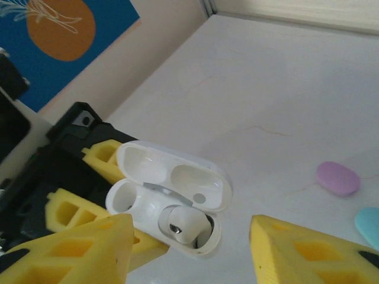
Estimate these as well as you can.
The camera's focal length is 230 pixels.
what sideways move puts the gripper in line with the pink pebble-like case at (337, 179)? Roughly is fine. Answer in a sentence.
The lateral shift required before the jaws line up with the pink pebble-like case at (337, 179) is 0.22 meters right.
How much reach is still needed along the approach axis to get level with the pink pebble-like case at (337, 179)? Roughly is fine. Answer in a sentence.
Ignoring sideways offset, the pink pebble-like case at (337, 179) is ahead of the fingertips along the gripper's axis by 0.22 meters.
